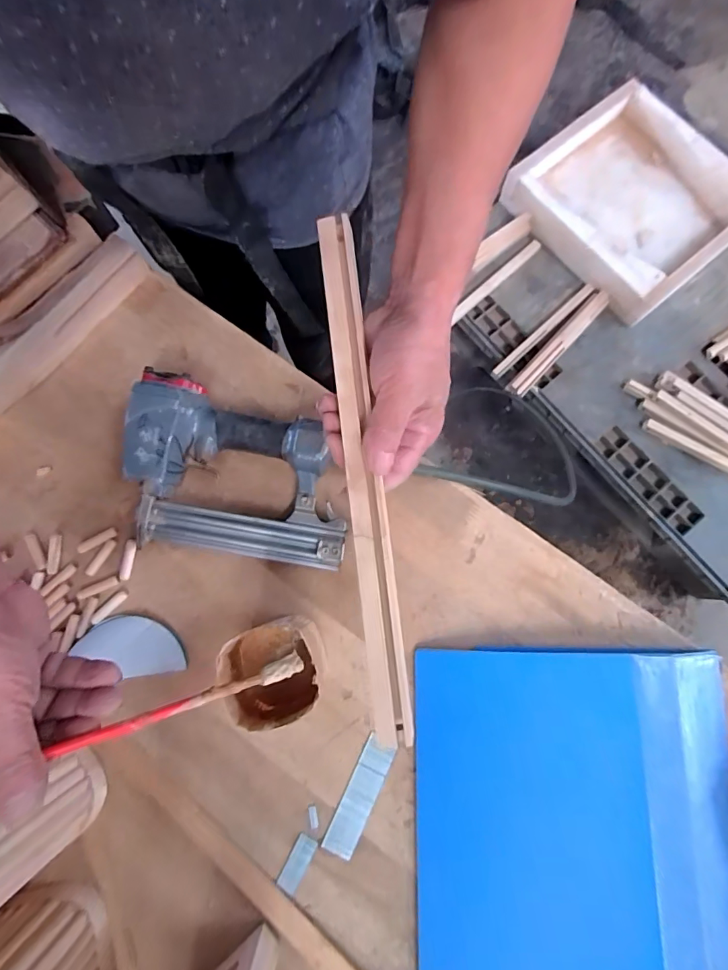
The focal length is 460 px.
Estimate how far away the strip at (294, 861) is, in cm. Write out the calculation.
Endpoints: (311, 836), (283, 892)
Physical size ≈ 5.7 cm
Size in the image = √((311 - 283)² + (892 - 836)²) = 63 px
Distance from the camera = focal length · physical size / size in the image = 460 · 5.7 / 63 = 41.6 cm
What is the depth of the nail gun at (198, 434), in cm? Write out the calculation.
Endpoints: (121, 463), (328, 463)
Physical size ≈ 20.4 cm
Size in the image = 328 - 121 = 207 px
Distance from the camera = focal length · physical size / size in the image = 460 · 20.4 / 207 = 45.3 cm
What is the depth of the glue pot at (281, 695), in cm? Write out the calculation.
Endpoints: (270, 621), (269, 730)
Physical size ≈ 9.7 cm
Size in the image = √((270 - 269)² + (730 - 621)²) = 109 px
Distance from the camera = focal length · physical size / size in the image = 460 · 9.7 / 109 = 40.9 cm
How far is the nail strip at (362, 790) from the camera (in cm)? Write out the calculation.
Endpoints: (381, 746), (333, 855)
Physical size ≈ 11.2 cm
Size in the image = √((381 - 333)² + (855 - 746)²) = 119 px
Distance from the camera = focal length · physical size / size in the image = 460 · 11.2 / 119 = 43.3 cm
